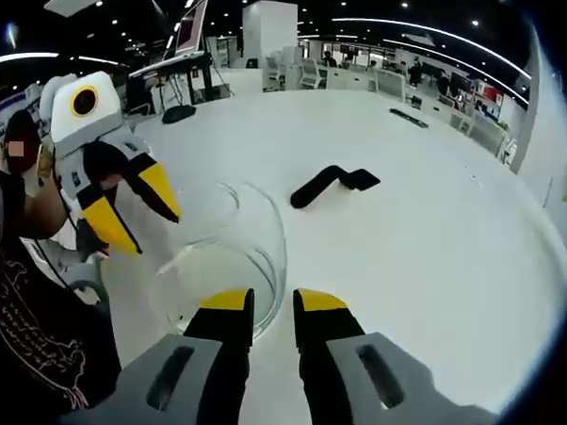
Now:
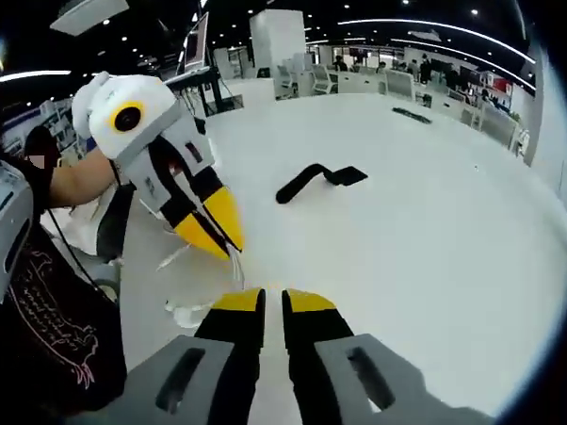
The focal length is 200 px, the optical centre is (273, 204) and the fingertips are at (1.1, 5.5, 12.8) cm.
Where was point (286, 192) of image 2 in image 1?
[302, 196]
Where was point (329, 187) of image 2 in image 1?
[343, 192]
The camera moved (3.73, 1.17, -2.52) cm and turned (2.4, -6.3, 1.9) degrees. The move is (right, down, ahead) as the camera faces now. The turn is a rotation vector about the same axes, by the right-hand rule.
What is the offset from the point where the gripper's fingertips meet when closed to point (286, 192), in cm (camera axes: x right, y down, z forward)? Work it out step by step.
Same point in image 1: (302, 196)
Lens distortion: small
Corrected for the turn = (302, 196) rotated by (-2.4, 6.3, -1.9) degrees = (325, 203)
Shift in x = 325 − 286 = 39 px
Pixels from centre = 325 − 273 = 52 px
Depth = (focal length × move right − pixels from centre × move ahead) / shift = (200 × 3.73 − 52 × (-2.52)) / 39 = (746 − (-131.04)) / 39 = 877.04 / 39 = 22.5 cm
Right of the camera = (x − centre x) × depth / focal length = (286 − 273) × 22.5 / 200 = 1.5 cm
Down from the camera = (y − centre y) × depth / focal length = (192 − 204) × 22.5 / 200 = -1.4 cm
Offset = (right, down, depth) − fingertips = (1.5, -1.4, 22.5) − (1.1, 5.5, 12.8) = (0.4, -6.9, 9.7) cm
Between the fingers? no
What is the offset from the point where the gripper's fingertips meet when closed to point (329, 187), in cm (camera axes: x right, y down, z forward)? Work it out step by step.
Same point in image 1: (343, 192)
Lens distortion: small
Corrected for the turn = (343, 192) rotated by (-2.4, 6.3, -1.9) degrees = (368, 197)
Shift in x = 368 − 329 = 39 px
Pixels from centre = 368 − 273 = 95 px
Depth = (focal length × move right − pixels from centre × move ahead) / shift = (200 × 3.73 − 95 × (-2.52)) / 39 = (746 − (-239.4)) / 39 = 985.4 / 39 = 25.3 cm
Right of the camera ≈ 7.3 cm
Down from the camera ≈ -2.1 cm
Offset = (right, down, depth) − fingertips = (7.3, -2.1, 25.3) − (1.1, 5.5, 12.8) = (6.2, -7.6, 12.5) cm
Between the fingers? no
